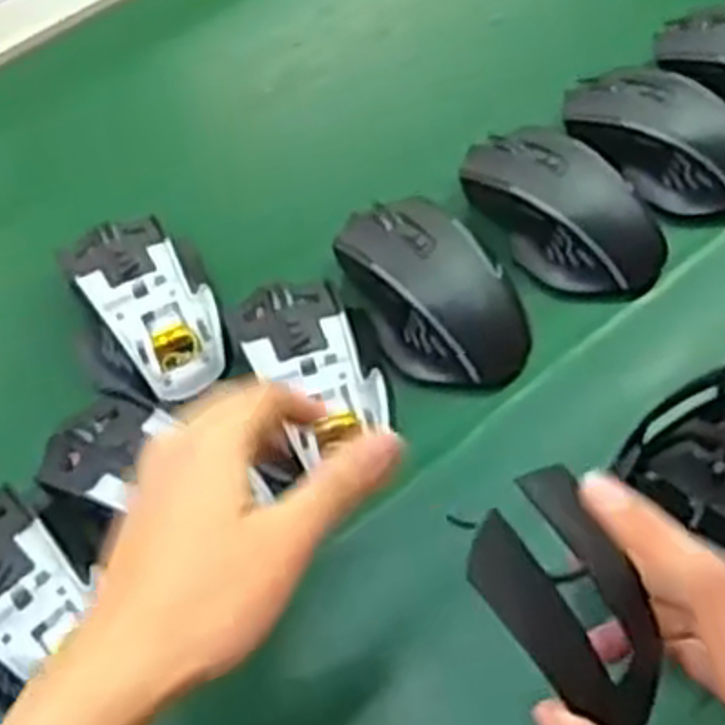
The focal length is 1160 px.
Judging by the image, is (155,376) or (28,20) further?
(28,20)

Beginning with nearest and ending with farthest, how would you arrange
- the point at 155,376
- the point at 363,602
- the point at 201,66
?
the point at 363,602
the point at 155,376
the point at 201,66

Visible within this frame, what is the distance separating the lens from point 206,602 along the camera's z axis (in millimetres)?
378

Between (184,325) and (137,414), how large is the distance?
5.4cm

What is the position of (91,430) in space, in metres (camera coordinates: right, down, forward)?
(-0.126, 0.031, 0.535)

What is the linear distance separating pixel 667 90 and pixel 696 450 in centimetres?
22.7

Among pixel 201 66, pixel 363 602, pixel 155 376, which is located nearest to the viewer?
pixel 363 602

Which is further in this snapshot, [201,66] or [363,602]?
[201,66]

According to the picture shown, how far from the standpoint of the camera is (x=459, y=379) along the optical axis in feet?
1.881

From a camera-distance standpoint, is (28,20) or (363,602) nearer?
(363,602)

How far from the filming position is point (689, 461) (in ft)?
1.643

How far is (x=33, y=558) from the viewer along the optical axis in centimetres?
49.6

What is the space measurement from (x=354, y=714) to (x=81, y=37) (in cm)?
43.0

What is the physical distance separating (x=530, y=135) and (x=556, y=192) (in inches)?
2.23

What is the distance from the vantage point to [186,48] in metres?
0.706

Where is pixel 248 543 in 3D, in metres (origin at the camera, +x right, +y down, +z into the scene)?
(-0.038, 0.058, 0.385)

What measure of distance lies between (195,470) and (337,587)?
12.2 centimetres

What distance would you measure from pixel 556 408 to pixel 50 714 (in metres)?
0.277

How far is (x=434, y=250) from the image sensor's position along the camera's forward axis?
0.580 meters

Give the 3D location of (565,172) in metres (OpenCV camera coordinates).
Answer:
(0.105, -0.100, 0.605)

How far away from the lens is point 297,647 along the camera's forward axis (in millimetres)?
494

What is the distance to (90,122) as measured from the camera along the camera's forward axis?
707 mm

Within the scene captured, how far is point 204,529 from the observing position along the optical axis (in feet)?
1.285
